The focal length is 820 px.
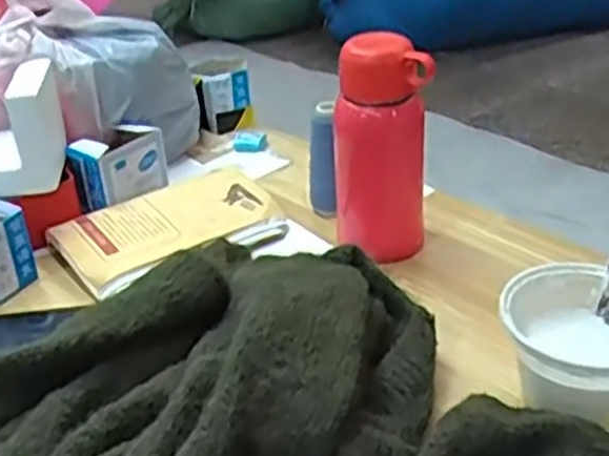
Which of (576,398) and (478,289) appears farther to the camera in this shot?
(478,289)

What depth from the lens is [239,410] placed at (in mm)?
478

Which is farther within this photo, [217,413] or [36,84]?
[36,84]

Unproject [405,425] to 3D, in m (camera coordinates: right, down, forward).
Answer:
(0.068, 0.132, 0.553)

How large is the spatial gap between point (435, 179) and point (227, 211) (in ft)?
5.167

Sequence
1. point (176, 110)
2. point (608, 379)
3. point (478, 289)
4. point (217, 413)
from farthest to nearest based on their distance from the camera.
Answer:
point (176, 110) → point (478, 289) → point (608, 379) → point (217, 413)

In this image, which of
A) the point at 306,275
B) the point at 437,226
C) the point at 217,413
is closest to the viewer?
the point at 217,413

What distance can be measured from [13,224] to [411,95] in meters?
0.363

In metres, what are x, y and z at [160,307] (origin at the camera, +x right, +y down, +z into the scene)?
(-0.104, 0.058, 0.596)

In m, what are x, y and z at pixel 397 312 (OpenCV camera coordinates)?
(0.074, 0.068, 0.658)

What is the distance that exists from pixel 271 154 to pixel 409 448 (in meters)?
0.480

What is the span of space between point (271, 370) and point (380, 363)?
11.0 centimetres

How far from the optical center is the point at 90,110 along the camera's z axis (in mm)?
836

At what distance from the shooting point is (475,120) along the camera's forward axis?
2.535 m

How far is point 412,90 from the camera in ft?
2.206

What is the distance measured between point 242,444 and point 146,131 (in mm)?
452

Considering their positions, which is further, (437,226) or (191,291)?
(437,226)

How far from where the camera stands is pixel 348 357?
543 mm

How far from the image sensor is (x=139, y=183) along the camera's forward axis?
0.854 meters

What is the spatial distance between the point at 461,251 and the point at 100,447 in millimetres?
391

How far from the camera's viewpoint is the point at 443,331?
2.143 feet

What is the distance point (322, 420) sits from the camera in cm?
49.6

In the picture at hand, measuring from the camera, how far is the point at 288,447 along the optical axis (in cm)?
48.7
